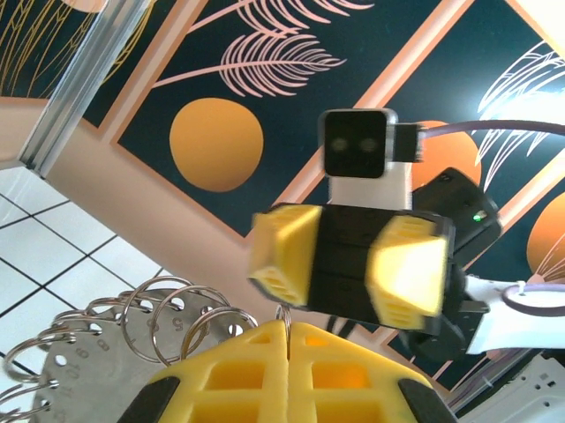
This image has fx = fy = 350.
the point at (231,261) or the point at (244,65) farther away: the point at (231,261)
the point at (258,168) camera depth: 0.671 m
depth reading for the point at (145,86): 0.634 m
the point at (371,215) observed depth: 0.212 m
